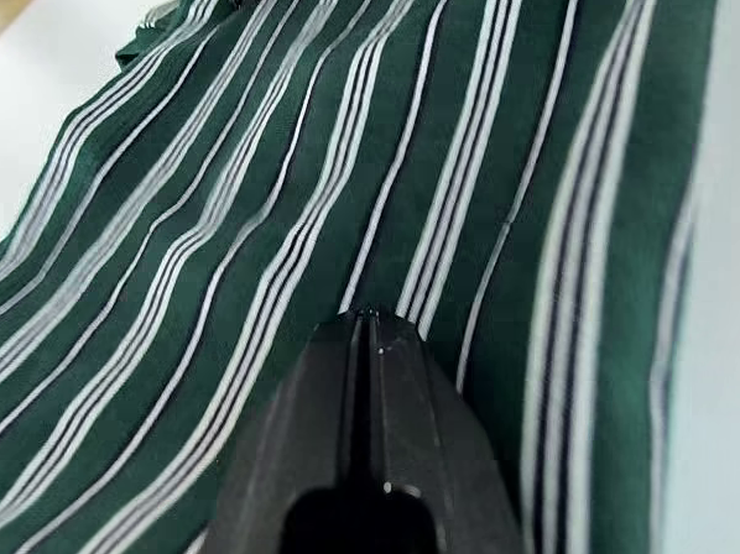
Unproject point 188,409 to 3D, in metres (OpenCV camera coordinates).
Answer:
(-0.049, 0.036, 0.099)

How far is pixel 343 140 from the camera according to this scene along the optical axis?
0.401ft

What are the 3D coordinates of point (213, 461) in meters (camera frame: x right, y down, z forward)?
(-0.039, 0.046, 0.091)

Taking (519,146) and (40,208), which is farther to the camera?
(40,208)

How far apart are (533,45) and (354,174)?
0.198 feet

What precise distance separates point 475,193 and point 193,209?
10.0 cm

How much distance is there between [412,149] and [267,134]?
60 mm

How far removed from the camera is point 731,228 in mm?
84

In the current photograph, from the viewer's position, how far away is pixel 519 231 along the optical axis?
0.089 meters

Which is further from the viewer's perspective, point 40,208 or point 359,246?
point 40,208

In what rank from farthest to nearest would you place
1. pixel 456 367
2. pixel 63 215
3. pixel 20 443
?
pixel 63 215 > pixel 20 443 > pixel 456 367

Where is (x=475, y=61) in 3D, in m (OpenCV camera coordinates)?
(0.031, -0.063, 0.114)

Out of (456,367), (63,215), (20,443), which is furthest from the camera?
(63,215)

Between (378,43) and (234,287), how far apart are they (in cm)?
9.8

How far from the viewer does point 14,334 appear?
0.134 m

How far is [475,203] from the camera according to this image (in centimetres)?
9.8

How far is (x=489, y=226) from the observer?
0.094m

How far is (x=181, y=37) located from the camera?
0.699 feet

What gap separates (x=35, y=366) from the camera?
4.79 inches

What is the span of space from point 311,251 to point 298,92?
7.2 centimetres

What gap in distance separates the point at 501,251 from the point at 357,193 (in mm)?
45

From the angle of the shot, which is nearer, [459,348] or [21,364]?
[459,348]

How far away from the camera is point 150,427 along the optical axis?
100mm
